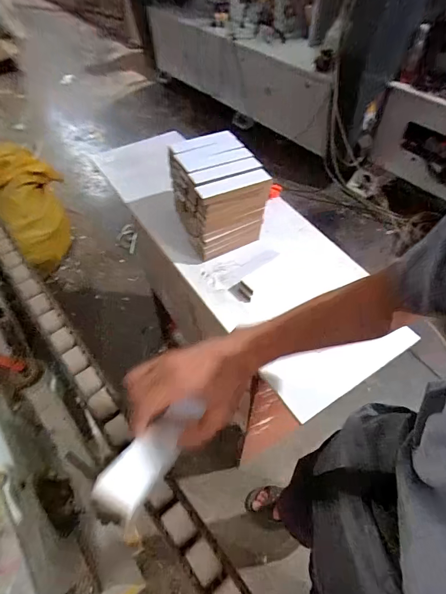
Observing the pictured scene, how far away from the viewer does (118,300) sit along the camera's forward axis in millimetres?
1727

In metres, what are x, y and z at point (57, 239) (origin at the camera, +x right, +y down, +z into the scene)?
(-0.872, -0.305, 1.875)

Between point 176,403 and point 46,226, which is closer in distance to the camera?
point 176,403

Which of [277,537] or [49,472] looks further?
[277,537]

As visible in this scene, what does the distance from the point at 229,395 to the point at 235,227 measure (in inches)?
18.53

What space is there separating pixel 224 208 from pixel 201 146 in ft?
0.541

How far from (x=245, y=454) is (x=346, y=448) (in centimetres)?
82.3

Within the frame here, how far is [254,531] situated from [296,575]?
0.170m

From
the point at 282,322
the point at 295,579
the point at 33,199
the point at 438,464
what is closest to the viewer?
the point at 438,464

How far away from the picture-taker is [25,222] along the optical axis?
5.807 ft

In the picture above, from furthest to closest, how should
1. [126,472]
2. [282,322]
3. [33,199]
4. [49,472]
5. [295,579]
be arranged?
[33,199], [295,579], [49,472], [282,322], [126,472]

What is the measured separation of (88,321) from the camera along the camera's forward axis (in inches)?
69.18

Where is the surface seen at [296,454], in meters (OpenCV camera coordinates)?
(0.248, 0.535, 1.210)

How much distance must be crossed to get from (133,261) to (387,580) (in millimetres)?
1618

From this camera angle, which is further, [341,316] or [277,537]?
[277,537]

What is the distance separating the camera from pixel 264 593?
3.350 ft

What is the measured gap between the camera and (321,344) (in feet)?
1.409

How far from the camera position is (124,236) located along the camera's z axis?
1.955 m

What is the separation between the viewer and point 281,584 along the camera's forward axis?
103.7 centimetres

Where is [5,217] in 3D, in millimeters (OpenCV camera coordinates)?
(-1039, -379, 1698)

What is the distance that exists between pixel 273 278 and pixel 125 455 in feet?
1.620

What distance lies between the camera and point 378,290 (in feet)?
1.365

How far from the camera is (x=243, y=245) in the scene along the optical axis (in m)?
0.822
